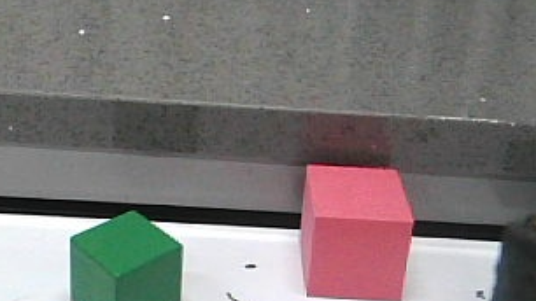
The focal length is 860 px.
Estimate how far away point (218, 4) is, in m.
0.74
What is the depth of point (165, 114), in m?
0.57
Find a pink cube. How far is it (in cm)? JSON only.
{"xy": [356, 216], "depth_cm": 51.2}
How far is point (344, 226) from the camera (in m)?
0.51
